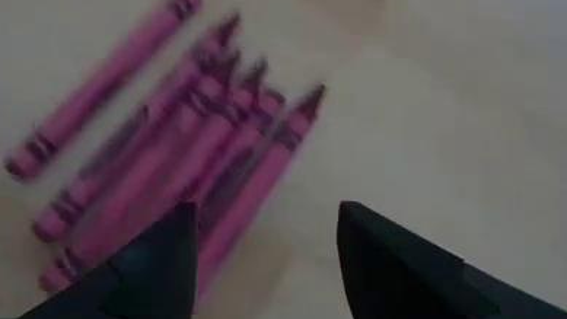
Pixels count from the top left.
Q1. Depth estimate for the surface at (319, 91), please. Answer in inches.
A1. The surface at (319, 91) sits about 6.2 in away.

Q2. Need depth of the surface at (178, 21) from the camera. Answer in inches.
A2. It's roughly 5.9 in from the lens.

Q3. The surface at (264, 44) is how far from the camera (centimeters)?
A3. 15.6 cm from the camera.

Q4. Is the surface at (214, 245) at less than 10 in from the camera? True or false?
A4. true

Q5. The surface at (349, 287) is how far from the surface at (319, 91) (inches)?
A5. The distance is about 3.0 in.

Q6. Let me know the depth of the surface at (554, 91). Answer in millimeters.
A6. The camera is 176 mm from the surface at (554, 91).

